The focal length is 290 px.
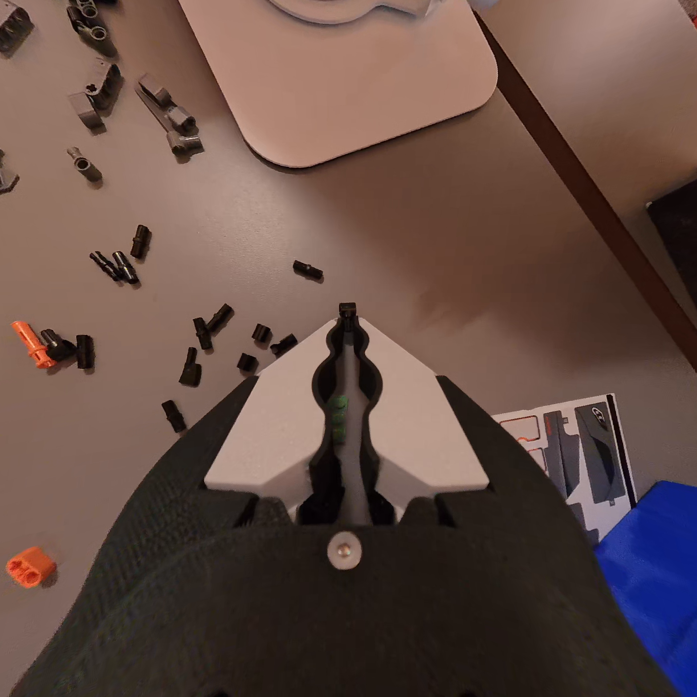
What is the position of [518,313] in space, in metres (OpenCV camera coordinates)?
(0.104, -0.021, 0.178)

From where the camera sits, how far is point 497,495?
0.06 metres

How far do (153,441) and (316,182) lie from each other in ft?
0.53

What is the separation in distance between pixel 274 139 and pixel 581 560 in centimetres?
20.6

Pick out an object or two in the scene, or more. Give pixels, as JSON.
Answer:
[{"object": "small black pin", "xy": [347, 308]}]

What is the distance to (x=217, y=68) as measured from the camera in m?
0.16

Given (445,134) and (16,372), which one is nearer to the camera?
(16,372)

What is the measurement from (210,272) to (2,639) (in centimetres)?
18.5

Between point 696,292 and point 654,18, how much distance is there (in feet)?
0.68

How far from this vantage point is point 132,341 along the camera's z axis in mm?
146

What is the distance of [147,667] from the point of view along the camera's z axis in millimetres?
38

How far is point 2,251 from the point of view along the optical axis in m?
0.14

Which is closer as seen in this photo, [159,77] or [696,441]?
[159,77]

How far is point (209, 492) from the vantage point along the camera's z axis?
6.2cm

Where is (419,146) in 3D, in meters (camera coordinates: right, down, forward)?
(0.044, -0.124, 0.179)

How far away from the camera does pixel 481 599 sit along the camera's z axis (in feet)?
0.14

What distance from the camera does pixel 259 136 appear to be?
0.16 m

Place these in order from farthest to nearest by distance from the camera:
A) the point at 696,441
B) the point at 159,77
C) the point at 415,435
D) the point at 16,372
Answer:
the point at 696,441
the point at 159,77
the point at 16,372
the point at 415,435
